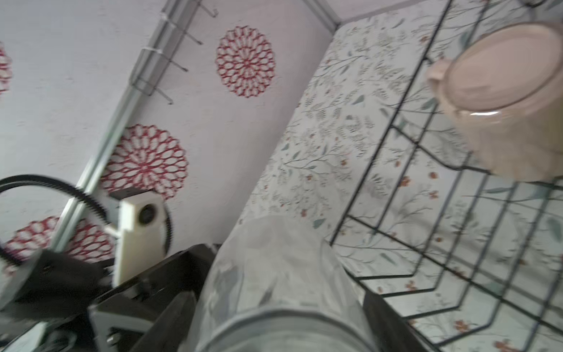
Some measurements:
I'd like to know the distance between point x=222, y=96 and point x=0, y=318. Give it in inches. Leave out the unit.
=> 21.7
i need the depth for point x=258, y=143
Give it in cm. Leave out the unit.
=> 74.4
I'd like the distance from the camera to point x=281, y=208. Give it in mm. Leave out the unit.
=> 570
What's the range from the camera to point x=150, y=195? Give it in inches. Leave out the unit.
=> 9.3
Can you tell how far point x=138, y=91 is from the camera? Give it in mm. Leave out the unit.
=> 542
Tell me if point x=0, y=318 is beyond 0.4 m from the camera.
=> no
